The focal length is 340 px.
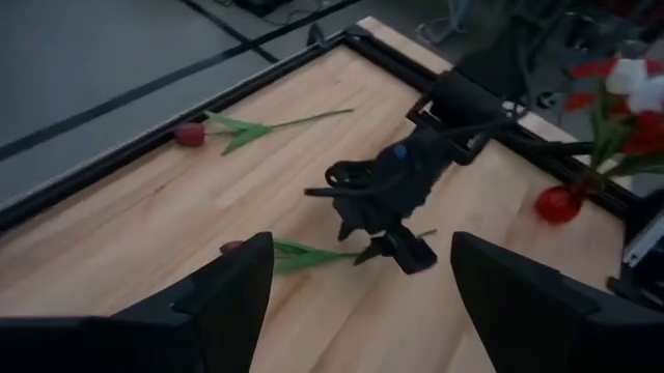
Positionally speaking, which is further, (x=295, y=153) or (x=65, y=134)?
(x=65, y=134)

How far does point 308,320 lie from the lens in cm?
42.3

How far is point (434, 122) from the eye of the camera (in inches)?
13.63

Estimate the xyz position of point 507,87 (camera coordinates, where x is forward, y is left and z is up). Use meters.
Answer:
(0.328, -0.171, 0.101)

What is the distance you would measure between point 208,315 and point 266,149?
52.6cm

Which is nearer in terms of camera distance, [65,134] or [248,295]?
[248,295]

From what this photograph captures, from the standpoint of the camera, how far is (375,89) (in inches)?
29.42

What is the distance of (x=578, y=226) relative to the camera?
639mm

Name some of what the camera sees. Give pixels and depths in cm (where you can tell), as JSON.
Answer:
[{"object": "tulip", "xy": [230, 247]}, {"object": "small red round vessel", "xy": [561, 203], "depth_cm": 60.3}]

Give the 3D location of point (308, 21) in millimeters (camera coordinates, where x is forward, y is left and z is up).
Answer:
(2471, 190, 1247)

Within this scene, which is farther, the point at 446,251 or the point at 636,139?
the point at 446,251

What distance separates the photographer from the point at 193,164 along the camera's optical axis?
1.712ft

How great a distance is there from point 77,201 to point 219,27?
2.080m

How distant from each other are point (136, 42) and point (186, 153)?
1.832 metres

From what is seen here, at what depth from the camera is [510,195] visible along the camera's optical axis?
647 mm

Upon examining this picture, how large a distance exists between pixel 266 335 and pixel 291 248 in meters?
0.119

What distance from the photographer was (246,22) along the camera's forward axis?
2.278 metres

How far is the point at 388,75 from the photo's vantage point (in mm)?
794
